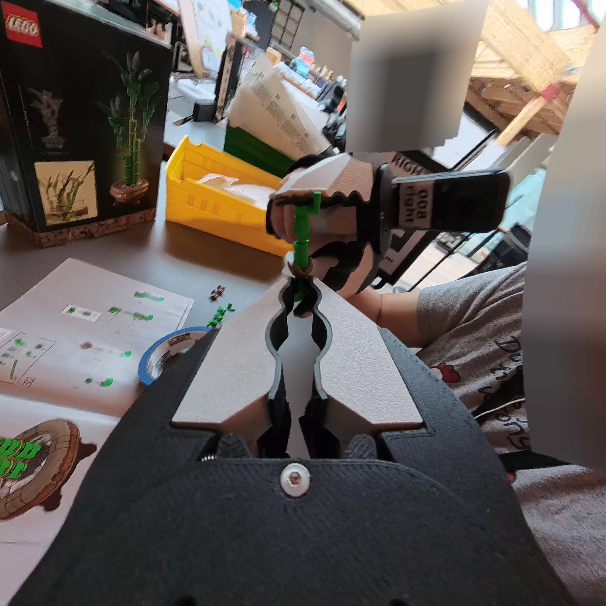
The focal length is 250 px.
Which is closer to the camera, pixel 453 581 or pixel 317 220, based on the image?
pixel 453 581

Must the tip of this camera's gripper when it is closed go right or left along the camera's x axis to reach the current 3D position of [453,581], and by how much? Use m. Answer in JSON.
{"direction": "right", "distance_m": 0.023}

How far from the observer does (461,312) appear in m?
0.374

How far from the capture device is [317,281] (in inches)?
4.95

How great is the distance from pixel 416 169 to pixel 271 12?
6.745 metres

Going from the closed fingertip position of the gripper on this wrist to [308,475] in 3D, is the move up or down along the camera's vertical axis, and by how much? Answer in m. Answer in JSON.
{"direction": "down", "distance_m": 0.049}

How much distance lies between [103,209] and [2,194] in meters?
0.101

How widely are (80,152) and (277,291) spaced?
1.253ft

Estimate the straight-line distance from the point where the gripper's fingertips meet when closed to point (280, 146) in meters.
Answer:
0.764

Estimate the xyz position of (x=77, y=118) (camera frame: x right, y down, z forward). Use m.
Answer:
(-0.262, -0.214, 0.295)

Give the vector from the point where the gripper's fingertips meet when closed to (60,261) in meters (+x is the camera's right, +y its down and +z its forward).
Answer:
(-0.334, -0.043, 0.198)

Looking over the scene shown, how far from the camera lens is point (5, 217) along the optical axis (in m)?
0.348

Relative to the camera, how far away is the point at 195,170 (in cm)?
61.8

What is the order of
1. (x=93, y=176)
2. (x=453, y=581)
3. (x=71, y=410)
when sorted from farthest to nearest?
1. (x=93, y=176)
2. (x=71, y=410)
3. (x=453, y=581)

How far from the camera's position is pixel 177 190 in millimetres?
466

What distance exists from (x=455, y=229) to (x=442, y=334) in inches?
9.40

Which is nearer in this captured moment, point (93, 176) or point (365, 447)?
point (365, 447)

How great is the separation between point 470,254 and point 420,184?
5.347m

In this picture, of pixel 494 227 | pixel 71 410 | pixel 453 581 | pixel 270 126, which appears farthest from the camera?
pixel 270 126

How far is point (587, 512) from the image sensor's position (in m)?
0.221

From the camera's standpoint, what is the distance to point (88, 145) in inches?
12.65

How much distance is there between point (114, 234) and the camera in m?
0.428

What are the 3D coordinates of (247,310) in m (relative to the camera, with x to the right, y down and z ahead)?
(-0.023, 0.003, 0.106)

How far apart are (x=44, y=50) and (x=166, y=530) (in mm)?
410

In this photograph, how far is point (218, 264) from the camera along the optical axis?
1.631 ft

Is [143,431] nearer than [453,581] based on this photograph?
No

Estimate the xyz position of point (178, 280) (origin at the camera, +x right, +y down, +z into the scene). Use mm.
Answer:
(-208, -38, 426)
